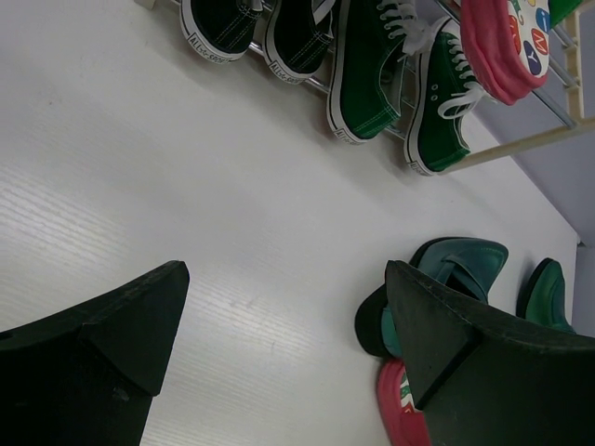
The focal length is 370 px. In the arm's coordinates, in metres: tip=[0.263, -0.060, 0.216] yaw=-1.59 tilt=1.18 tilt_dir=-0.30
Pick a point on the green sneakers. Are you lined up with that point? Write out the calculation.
Green sneakers: pixel (372, 65)
Where the gripper would land, going straight down: (160, 287)
Error right in the picture ≈ 0.183 m
Error up in the picture ≈ 0.239 m
Picture right, in the arm's axes = (cos(yaw), sin(yaw)) = (cos(-1.59), sin(-1.59)) = (-0.019, -1.000)
Picture up, in the arm's axes = (-sin(yaw), cos(yaw)) = (1.000, -0.019)
Move = error right · picture right + error up · picture up = 0.183 · (-0.019, -1.000) + 0.239 · (1.000, -0.019) = (0.236, -0.188) m
New position = tip + move = (0.263, -0.060) + (0.236, -0.188) = (0.499, -0.248) m
Distance to move = √(0.236² + (-0.188)²) = 0.302 m
Lined up (within 0.02 m)? 0.302 ≥ 0.02, so no
